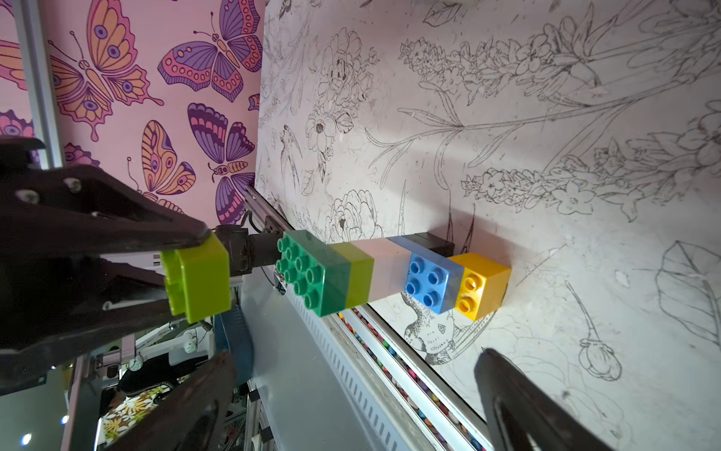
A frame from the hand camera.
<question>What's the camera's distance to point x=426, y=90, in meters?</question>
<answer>0.245 meters.</answer>
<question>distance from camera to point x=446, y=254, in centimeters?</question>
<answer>22.8 centimeters.</answer>
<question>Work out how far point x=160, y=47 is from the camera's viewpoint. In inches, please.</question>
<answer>22.2 inches.</answer>
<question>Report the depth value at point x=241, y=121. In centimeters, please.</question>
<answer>70.2 centimeters.</answer>
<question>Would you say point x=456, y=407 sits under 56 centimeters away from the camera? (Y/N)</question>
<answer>Y.</answer>
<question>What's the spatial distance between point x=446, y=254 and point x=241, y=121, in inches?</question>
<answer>26.8 inches.</answer>
